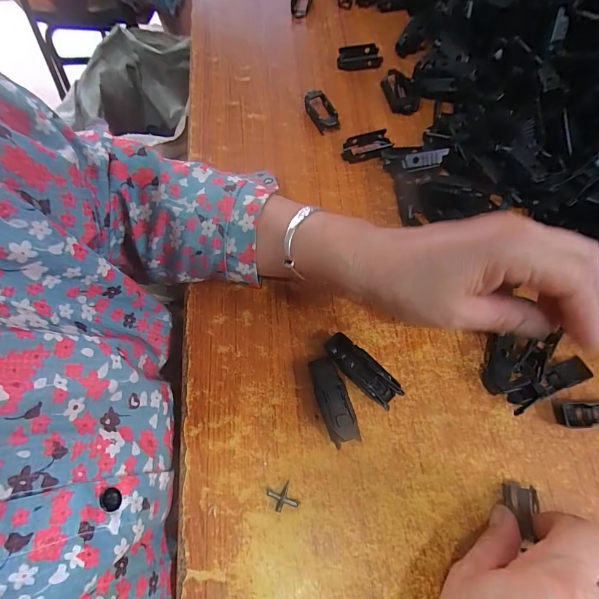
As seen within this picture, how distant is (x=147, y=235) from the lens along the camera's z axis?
0.270m

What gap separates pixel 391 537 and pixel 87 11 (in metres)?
1.333

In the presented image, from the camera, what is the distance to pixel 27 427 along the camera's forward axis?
0.538 ft

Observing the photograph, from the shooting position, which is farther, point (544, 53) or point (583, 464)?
point (544, 53)

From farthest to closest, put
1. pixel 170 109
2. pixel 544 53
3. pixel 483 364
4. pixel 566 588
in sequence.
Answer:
pixel 170 109, pixel 544 53, pixel 483 364, pixel 566 588

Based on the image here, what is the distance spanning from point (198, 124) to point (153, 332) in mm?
239

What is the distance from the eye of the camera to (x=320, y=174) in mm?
367

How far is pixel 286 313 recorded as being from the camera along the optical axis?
300 millimetres

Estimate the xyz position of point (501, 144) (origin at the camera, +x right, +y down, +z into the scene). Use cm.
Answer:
(18.5, -13.9, 34.5)

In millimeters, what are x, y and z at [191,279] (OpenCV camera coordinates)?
(-92, -15, 298)

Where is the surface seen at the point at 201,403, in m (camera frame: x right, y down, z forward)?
(-0.077, 0.082, 0.268)

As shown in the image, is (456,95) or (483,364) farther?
(456,95)

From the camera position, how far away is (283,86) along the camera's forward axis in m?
0.417

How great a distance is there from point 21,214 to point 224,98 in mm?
300

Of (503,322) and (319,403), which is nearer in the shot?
(503,322)

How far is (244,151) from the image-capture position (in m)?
0.382

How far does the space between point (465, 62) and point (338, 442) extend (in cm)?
38.7

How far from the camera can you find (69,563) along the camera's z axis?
14.5 centimetres

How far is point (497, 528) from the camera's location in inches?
8.45

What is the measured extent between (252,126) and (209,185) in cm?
16.2

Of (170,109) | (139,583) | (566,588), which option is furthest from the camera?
(170,109)

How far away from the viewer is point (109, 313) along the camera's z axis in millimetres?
249

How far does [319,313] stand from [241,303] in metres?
0.067
